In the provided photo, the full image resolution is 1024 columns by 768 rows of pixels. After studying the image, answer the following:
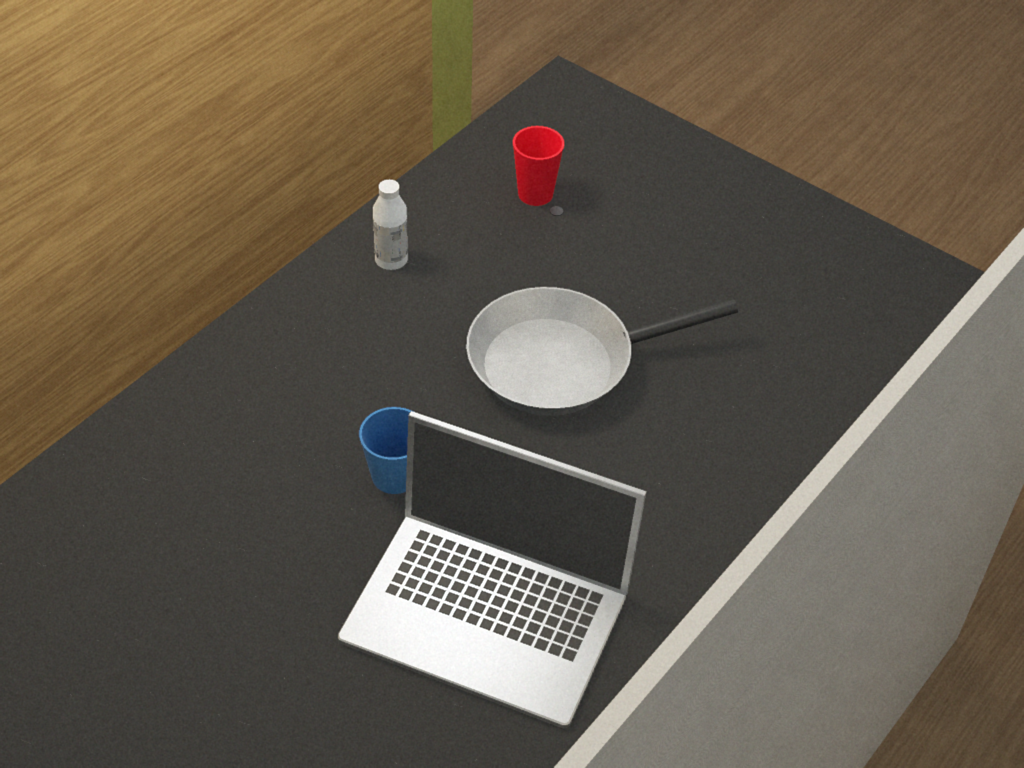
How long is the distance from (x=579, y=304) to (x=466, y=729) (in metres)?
0.721

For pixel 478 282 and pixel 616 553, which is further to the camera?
pixel 478 282

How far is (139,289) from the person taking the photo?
9.146 feet

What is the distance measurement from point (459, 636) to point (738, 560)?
0.653 meters

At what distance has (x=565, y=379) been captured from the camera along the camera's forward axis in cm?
240.1

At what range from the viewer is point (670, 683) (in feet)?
4.836

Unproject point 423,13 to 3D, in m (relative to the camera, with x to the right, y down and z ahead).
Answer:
(-0.165, -0.692, 3.066)

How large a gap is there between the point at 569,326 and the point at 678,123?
52.6 cm

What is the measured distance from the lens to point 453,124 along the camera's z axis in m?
3.994

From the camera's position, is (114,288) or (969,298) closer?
(969,298)

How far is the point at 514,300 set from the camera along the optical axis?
246.0cm

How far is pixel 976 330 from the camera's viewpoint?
5.925 ft

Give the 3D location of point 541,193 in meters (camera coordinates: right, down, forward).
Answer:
(0.047, -0.305, 2.630)

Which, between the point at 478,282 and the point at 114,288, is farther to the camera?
the point at 114,288

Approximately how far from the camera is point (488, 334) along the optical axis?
2.440 metres

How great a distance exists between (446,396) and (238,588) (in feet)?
1.410

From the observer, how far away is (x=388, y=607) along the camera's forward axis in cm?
211.9
